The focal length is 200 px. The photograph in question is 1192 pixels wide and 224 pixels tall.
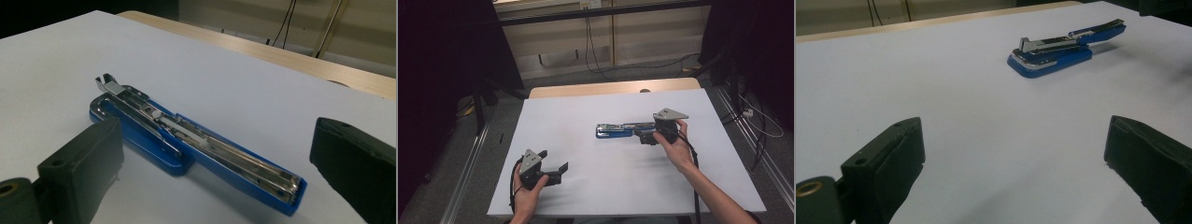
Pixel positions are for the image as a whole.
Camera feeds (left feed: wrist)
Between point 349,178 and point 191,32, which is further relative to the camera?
point 191,32

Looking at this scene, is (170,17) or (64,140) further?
(170,17)

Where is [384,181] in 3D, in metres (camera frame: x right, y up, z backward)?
(0.058, -0.022, -0.062)

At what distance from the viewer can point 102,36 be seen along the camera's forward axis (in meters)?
0.388

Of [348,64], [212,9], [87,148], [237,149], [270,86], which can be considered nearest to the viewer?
[87,148]

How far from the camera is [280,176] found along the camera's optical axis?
0.128 m

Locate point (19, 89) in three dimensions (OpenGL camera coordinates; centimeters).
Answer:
(-23.5, 3.0, -26.6)

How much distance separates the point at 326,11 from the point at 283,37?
24.6 cm

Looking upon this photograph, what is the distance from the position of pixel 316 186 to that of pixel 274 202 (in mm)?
63

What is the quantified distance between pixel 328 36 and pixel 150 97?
1.295 meters

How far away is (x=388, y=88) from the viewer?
291 mm

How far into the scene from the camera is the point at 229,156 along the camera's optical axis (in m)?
0.146

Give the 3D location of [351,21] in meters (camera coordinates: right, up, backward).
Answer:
(0.819, 0.483, -1.071)

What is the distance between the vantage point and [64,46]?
357mm

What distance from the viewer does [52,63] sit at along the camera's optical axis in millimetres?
313

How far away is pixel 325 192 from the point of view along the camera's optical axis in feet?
0.523

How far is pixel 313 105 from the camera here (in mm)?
235

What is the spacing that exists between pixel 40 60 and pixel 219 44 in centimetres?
30.8

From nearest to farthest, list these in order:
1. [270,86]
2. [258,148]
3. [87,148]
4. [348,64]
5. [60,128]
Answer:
[87,148] < [258,148] < [60,128] < [270,86] < [348,64]

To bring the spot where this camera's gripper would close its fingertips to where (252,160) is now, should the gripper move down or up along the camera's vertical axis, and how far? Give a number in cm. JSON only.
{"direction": "down", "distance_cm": 2.7}

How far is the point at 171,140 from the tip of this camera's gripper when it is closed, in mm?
65

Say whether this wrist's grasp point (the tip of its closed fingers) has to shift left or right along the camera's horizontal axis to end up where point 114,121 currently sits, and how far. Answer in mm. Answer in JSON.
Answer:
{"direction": "left", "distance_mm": 44}

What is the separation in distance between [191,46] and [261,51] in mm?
134

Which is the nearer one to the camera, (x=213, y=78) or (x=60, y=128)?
(x=60, y=128)

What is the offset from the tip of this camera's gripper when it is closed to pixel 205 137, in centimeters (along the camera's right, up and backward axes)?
(-0.2, -1.4, -4.8)

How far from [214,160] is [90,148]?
3.70 inches

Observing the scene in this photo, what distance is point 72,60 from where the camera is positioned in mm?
318
